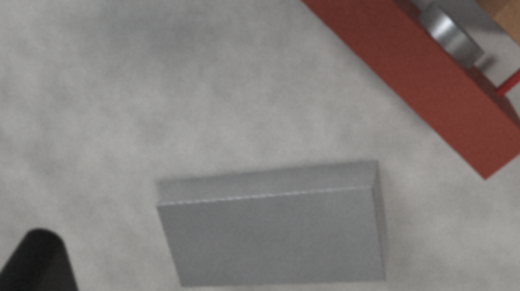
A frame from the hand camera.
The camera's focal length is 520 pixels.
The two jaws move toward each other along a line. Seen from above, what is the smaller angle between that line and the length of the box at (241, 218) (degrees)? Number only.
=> 12
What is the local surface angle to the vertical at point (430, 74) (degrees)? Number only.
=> 90
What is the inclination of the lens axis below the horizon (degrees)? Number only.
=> 65
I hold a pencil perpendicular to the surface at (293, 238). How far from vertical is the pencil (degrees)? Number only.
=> 0
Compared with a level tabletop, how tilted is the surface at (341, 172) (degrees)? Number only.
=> 90
